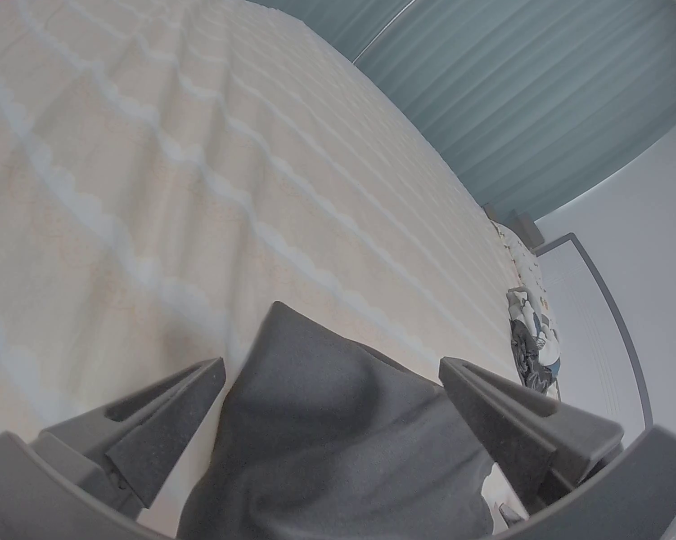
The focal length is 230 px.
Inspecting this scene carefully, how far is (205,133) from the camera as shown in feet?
0.481

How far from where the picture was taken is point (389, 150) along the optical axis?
0.445m

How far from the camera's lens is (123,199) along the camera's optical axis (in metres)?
0.094

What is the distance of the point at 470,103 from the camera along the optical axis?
3.445ft

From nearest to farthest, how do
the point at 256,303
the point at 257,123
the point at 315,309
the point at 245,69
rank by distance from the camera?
the point at 256,303, the point at 315,309, the point at 257,123, the point at 245,69

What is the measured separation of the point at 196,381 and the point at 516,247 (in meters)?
1.451

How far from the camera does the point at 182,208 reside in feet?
0.387

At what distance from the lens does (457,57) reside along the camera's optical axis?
2.898ft

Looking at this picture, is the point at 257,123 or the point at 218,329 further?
the point at 257,123

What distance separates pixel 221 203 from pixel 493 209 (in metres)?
1.896

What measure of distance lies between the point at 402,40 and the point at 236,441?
1582 millimetres

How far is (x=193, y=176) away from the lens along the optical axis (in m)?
0.130

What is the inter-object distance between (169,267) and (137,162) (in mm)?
72

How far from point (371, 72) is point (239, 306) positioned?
4.902 ft

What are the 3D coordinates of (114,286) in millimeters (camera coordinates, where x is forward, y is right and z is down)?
(81, -101, 10)

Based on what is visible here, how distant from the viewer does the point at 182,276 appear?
0.350 ft

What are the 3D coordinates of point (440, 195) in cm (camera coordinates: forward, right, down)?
(58.2, 27.9, -19.7)

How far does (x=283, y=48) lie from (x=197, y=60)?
305 millimetres

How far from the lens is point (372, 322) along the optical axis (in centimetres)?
19.5

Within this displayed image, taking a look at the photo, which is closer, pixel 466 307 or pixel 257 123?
pixel 257 123

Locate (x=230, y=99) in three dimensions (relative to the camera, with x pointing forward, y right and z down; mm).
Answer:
(182, -107, -168)

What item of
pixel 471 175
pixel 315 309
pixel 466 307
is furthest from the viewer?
pixel 471 175

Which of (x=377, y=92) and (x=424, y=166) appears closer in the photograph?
(x=424, y=166)
